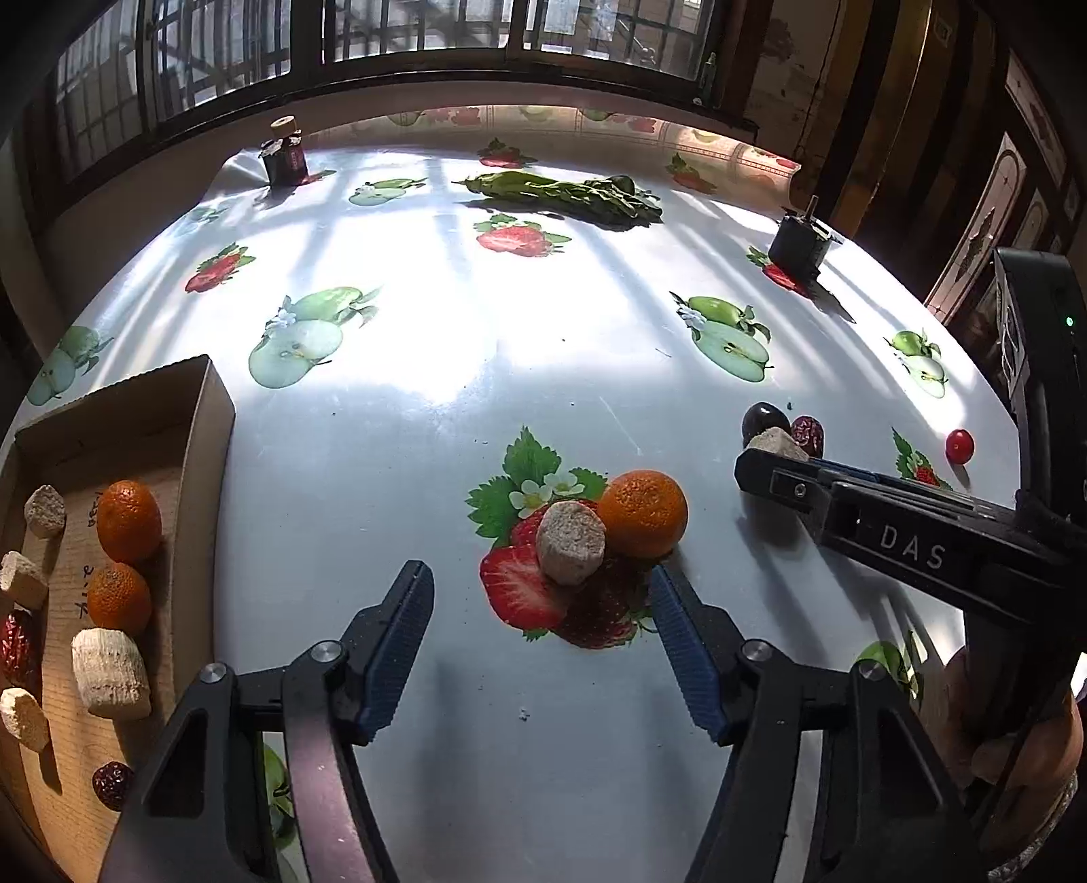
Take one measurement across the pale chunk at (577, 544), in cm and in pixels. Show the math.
Real size ≈ 2.4 cm
Opposite edges: (533, 544), (605, 544)
Size in the image = 605 - 533 = 72 px
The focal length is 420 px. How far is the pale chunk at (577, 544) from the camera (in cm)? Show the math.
Depth = focal length · real size / size in the image = 420 · 2.4 / 72 = 14.0 cm
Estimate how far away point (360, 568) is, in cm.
13.9
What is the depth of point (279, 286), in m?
0.236
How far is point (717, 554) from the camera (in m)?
0.158
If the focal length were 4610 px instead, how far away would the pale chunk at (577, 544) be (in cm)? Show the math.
Depth = focal length · real size / size in the image = 4610 · 2.4 / 72 = 153.7 cm
